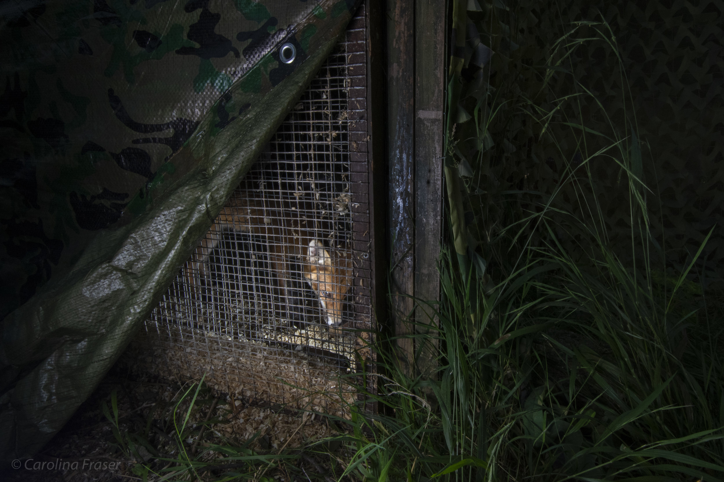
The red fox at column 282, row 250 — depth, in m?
Its depth is about 1.181 metres.
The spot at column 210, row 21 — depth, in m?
Its depth is about 1.070 metres.
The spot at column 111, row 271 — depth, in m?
Its depth is about 1.109 metres.
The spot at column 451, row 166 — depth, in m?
Its depth is about 1.002 metres.
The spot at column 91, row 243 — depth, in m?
Its depth is about 1.187 metres.
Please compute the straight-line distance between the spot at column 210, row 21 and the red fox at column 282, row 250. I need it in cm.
It's about 51.9 centimetres.
